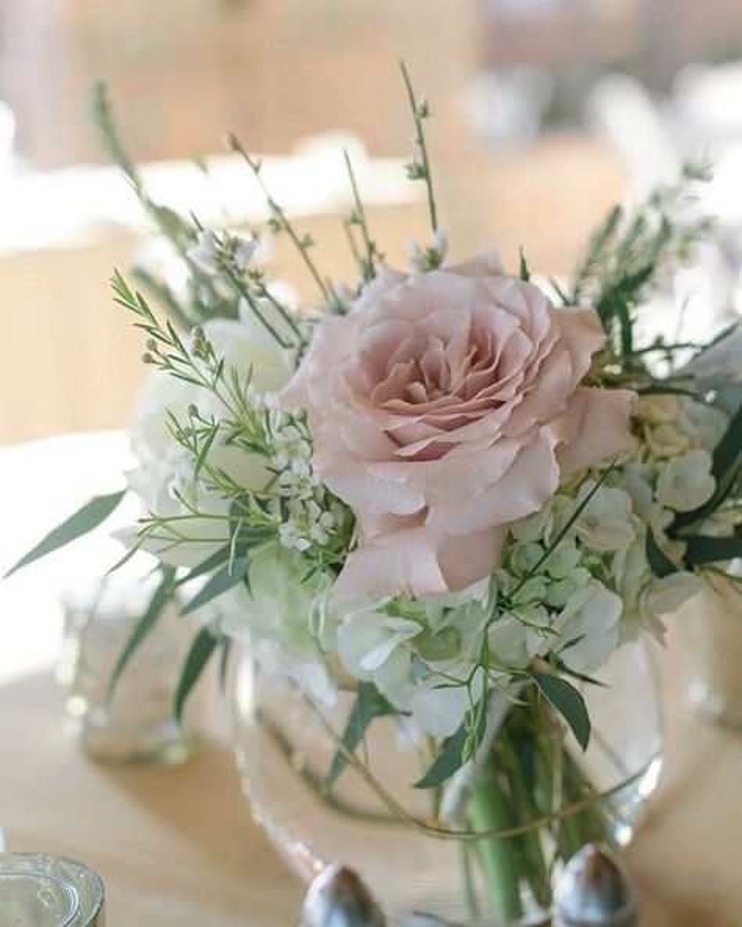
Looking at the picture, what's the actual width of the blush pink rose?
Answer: 10.0 cm.
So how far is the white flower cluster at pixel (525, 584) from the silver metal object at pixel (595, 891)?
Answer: 9.5 cm.
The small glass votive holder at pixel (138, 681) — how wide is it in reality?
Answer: 4.5 cm.
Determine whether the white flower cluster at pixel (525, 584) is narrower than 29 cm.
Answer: Yes.
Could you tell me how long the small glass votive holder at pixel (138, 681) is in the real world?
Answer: 6.9 cm.
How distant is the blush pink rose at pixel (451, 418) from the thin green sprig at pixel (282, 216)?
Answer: 11.9 cm.
